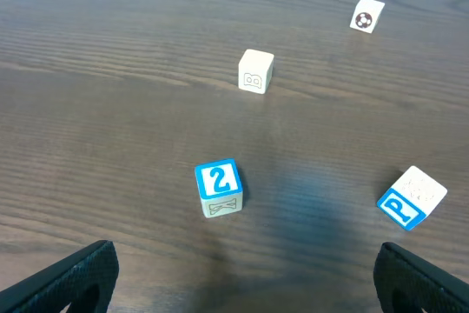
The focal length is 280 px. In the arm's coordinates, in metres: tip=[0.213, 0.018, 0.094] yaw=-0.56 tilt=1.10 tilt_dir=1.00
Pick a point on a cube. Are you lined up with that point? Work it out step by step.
Cube: at (416, 194)
Going straight down, the gripper lands at: (236, 310)
Offset right in the picture ≈ 0.127 m
Offset up in the picture ≈ 0.069 m
Picture right, in the arm's axes = (cos(yaw), sin(yaw)) = (cos(-0.56), sin(-0.56)) = (0.847, -0.531)
Picture up, in the arm's axes = (-sin(yaw), cos(yaw)) = (0.531, 0.847)
Move = offset right × picture right + offset up × picture up = 0.127 × (0.847, -0.531) + 0.069 × (0.531, 0.847) = (0.144, -0.009) m
New position = tip + move = (0.213, 0.018) + (0.144, -0.009) = (0.357, 0.009) m
Distance to move = √(0.144² + (-0.009)²) = 0.144 m
Lined up (within 0.02 m)? 0.144 ≥ 0.02, so no
